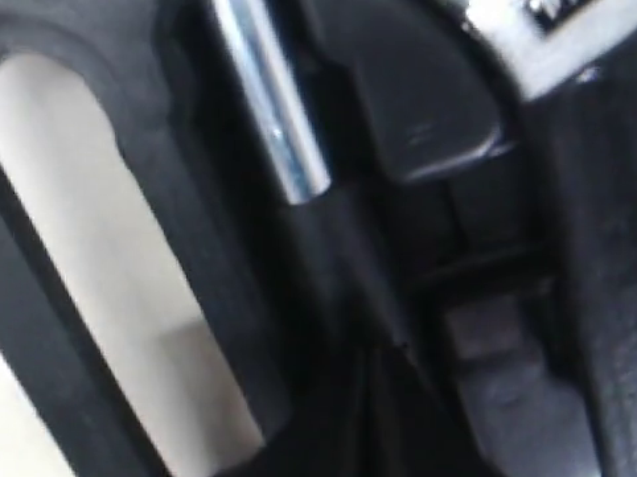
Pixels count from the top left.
distance camera pixel (45,291)
Answer in a sentence.

The distance between the lens and pixel (45,291) is 11.1 centimeters.

What depth would a depth sensor at the camera report for pixel (521,327)? Answer in a sentence.

The camera sees pixel (521,327) at a depth of 10.9 centimeters.

How far into the scene is pixel (456,419), counting from the camera? Answer in a sentence.

From where the picture was taken, pixel (456,419) is about 11.5 centimeters away.

In this picture, how far from the camera is pixel (588,103)? Answer in a sentence.

Relative to the camera, pixel (588,103) sits at a depth of 9.7 centimeters.

